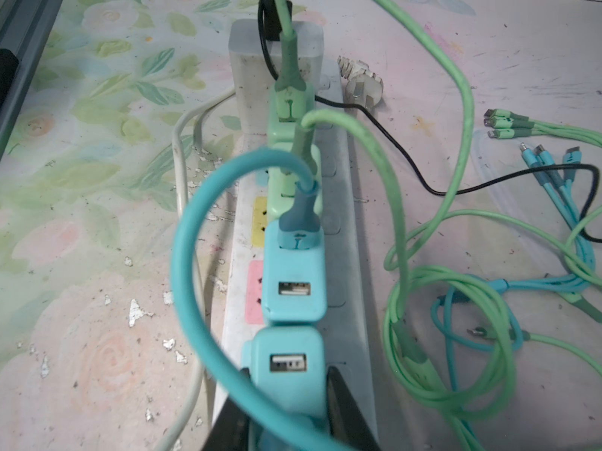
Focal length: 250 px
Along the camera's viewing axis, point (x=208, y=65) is 0.27 m out.
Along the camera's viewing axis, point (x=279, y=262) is 0.10 m out.
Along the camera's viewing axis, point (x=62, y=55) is 0.26 m out.
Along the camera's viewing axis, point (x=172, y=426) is 0.13 m out.
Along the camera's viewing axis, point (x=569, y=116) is 0.27 m out.
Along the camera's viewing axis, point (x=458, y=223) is 0.21 m out.
